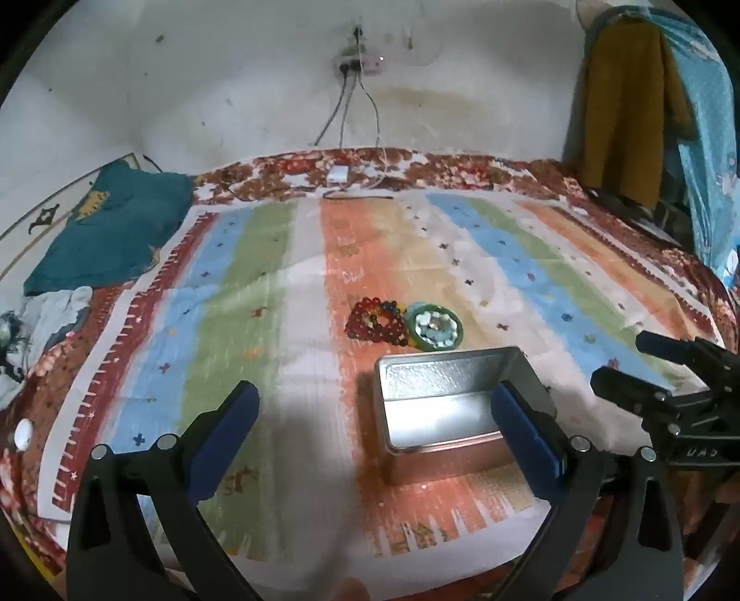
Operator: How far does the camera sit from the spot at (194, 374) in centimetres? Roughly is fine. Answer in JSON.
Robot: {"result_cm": 28}
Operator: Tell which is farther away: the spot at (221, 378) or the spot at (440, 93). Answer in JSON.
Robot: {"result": "spot at (440, 93)"}
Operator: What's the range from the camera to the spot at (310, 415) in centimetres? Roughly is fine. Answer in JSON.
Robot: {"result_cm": 26}
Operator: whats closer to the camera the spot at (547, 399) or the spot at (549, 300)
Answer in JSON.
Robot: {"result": "spot at (547, 399)"}
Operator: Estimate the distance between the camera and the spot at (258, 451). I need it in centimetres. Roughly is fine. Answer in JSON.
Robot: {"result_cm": 21}
